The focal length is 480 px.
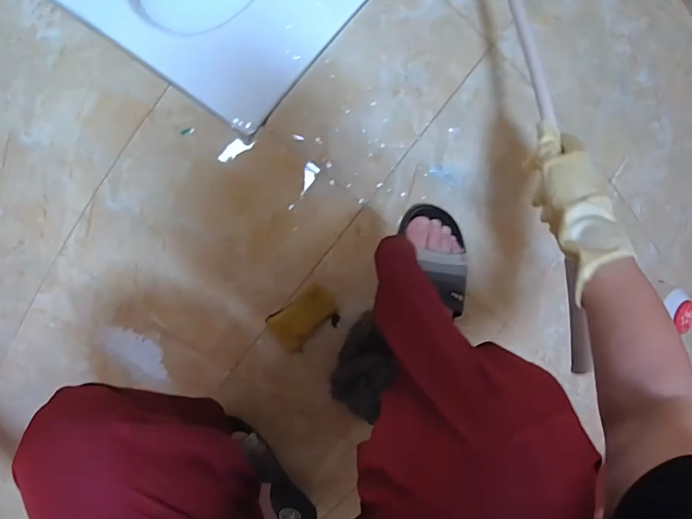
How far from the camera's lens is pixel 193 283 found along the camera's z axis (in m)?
0.62

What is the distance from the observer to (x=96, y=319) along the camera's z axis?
614 mm

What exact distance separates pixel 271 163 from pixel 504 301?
0.40 m

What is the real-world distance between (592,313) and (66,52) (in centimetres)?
68.9

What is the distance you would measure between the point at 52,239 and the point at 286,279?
0.34 m

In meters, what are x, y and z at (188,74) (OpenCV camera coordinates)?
(-0.199, -0.239, 0.558)

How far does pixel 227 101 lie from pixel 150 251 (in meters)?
0.22

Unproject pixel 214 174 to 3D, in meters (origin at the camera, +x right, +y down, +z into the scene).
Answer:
(-0.169, -0.110, 0.595)

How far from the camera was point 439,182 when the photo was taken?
646 millimetres

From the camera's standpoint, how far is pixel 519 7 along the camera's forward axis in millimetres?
491

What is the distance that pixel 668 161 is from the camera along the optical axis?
2.358 feet

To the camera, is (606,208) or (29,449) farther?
(606,208)

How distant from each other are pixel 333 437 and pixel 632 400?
48.4cm

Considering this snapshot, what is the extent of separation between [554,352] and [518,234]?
0.780ft

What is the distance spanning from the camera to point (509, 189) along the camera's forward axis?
0.68 meters

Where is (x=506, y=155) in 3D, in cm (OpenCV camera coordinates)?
(23.8, -15.3, 66.5)

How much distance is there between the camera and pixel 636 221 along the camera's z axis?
28.71 inches

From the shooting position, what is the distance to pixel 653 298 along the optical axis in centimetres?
35.4

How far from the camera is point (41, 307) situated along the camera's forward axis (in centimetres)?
59.4
